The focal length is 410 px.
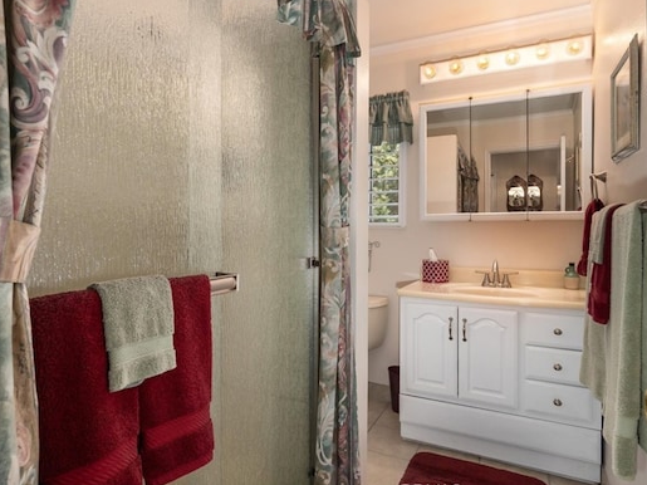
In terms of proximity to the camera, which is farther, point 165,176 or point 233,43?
point 233,43

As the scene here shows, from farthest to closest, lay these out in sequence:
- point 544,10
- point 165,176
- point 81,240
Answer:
point 544,10
point 165,176
point 81,240

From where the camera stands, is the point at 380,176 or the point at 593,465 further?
the point at 380,176

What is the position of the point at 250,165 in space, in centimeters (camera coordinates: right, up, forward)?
(-22, 23, 120)

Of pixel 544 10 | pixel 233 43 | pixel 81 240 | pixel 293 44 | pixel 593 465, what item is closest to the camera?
pixel 81 240

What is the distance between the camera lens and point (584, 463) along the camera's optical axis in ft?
6.55

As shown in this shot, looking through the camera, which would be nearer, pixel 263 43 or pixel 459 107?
pixel 263 43

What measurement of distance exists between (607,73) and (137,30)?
206cm

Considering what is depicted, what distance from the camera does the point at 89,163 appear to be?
77cm

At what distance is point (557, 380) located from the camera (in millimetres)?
1989

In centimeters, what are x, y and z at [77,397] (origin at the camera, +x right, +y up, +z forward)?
(-40, -25, 66)

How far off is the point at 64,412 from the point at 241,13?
3.50 ft

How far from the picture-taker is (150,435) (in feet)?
2.53

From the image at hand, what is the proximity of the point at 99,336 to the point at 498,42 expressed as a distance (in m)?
2.75

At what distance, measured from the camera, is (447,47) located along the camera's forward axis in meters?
2.67

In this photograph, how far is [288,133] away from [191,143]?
17.6 inches

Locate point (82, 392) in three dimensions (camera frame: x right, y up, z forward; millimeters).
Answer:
(-392, -244, 660)

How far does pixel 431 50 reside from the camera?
2.72m

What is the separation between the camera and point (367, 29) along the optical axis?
1.68 metres

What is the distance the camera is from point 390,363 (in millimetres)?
2920

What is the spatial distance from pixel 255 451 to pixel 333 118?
43.9 inches

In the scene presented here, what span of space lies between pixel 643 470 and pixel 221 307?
1374 millimetres

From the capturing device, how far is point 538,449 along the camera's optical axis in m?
2.05
